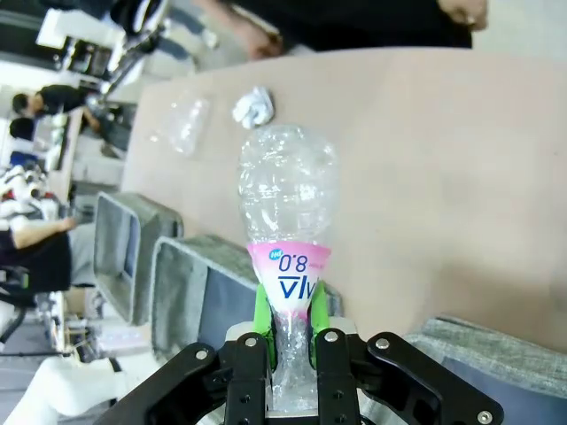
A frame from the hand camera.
farther from viewpoint point [389, 103] vs point [361, 343] = point [389, 103]
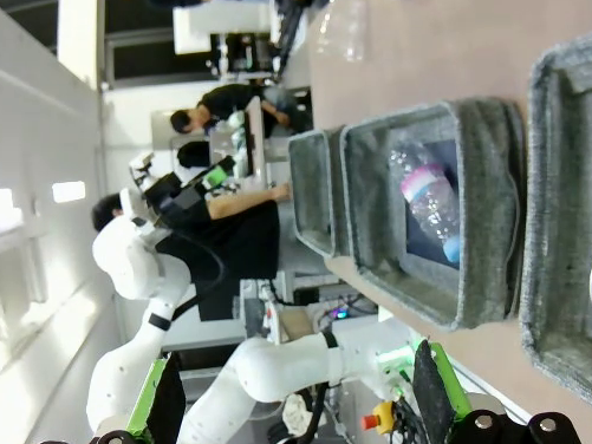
farther from viewpoint point [526, 278] vs point [187, 50] = point [187, 50]
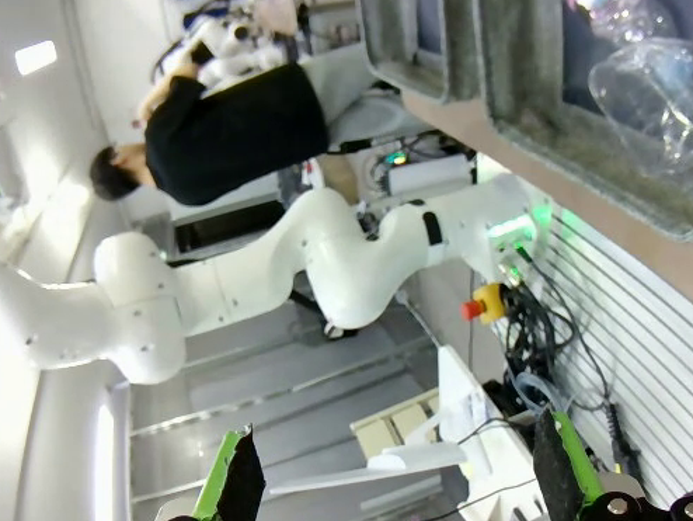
farther from viewpoint point [651, 183] vs point [535, 309] = point [535, 309]
